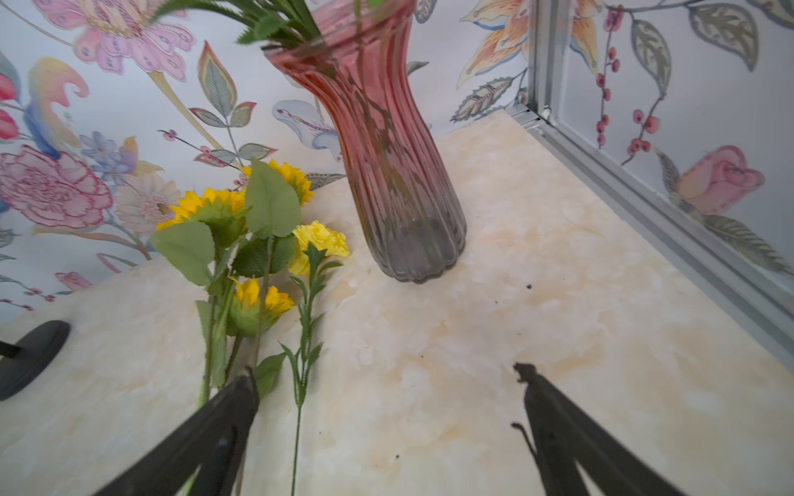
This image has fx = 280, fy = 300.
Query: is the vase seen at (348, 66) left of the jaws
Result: Yes
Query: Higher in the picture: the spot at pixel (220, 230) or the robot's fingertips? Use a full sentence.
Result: The spot at pixel (220, 230) is higher in the picture.
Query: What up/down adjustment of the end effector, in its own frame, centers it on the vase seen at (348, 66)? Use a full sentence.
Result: For the arm to point straight at the vase seen at (348, 66), its up/down shift in the tool frame is 3.9 in up.
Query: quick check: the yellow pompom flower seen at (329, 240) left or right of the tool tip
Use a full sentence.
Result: The lateral correction needed for the yellow pompom flower seen at (329, 240) is to the left.
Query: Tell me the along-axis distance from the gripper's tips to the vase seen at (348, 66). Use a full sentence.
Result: In the pointing direction, the distance still to close between the jaws and the vase seen at (348, 66) is 4.5 in.
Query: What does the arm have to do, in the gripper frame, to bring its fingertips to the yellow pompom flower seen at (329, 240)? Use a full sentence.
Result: The TCP reaches the yellow pompom flower seen at (329, 240) after a tool-frame translation of 2.8 in to the left, 2.2 in down and 8.7 in forward.
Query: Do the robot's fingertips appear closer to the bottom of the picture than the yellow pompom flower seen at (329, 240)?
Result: Yes.
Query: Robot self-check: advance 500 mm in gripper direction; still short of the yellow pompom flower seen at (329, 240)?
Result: No
